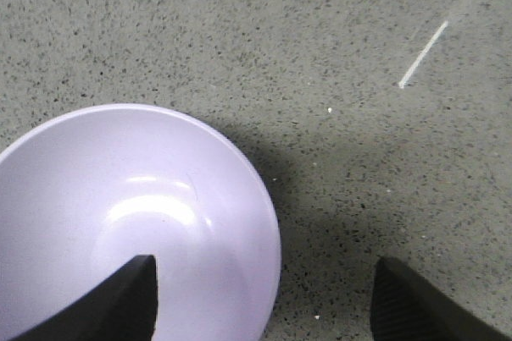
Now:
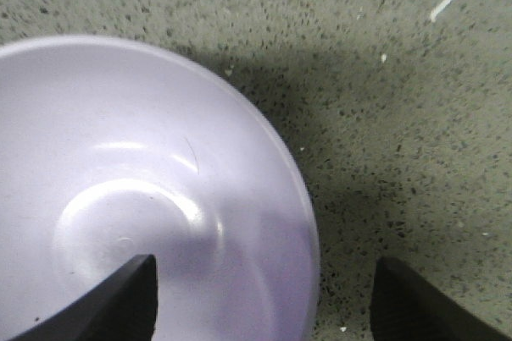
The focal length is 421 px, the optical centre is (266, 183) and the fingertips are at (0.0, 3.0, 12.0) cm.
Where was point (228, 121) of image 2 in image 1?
[215, 156]
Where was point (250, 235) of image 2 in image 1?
[235, 239]
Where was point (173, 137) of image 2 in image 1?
[178, 173]
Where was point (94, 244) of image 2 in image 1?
[121, 257]
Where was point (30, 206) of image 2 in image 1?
[76, 231]
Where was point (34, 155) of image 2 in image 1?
[79, 192]
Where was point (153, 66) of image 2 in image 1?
[162, 121]
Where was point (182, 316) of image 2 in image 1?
[185, 306]
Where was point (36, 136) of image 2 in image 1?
[81, 178]
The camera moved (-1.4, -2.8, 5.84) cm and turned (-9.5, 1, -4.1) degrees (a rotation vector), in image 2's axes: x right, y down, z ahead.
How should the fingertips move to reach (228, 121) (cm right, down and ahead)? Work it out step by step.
In image 1: (215, 156)
Lens distortion: small
Without the rotation = (215, 156) rotated by (9.5, -1, 4.1) degrees = (211, 80)
Parallax in y = 80 − 121 = -41 px
Pixels from centre = 80 − 183 = -103 px
Depth = (focal length × move down − pixels from centre × move ahead) ÷ parallax = (421 × (-2.8) − (-103) × 5.84) ÷ (-41) = (-1178.8 − (-601.52)) ÷ (-41) = -577.28 ÷ (-41) = 14.1 cm
Right of the camera = (x − centre x) × depth ÷ focal length = (228 − 266) × 14.1 ÷ 421 = -1.3 cm
Down from the camera = (y − centre y) × depth ÷ focal length = (121 − 183) × 14.1 ÷ 421 = -2.1 cm
From the fingertips = (right, down, depth) − fingertips = (-1.3, -2.1, 14.1) − (0.0, 3.0, 12.0) = (-1.3, -5.1, 2.1) cm
Between the fingers? no
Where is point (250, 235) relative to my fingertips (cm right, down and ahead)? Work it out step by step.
In image 1: (235, 239)
Lens distortion: small
Without the rotation = (235, 239) rotated by (9.5, -1, 4.1) degrees = (226, 166)
Parallax in y = 166 − 235 = -69 px
Pixels from centre = 166 − 183 = -17 px
Depth = (focal length × move down − pixels from centre × move ahead) ÷ parallax = (421 × (-2.8) − (-17) × 5.84) ÷ (-69) = (-1178.8 − (-99.28)) ÷ (-69) = -1079.52 ÷ (-69) = 15.6 cm
Right of the camera = (x − centre x) × depth ÷ focal length = (250 − 266) × 15.6 ÷ 421 = -0.6 cm
Down from the camera = (y − centre y) × depth ÷ focal length = (235 − 183) × 15.6 ÷ 421 = 1.9 cm
From the fingertips = (right, down, depth) − fingertips = (-0.6, 1.9, 15.6) − (0.0, 3.0, 12.0) = (-0.6, -1.1, 3.6) cm
Between the fingers? no
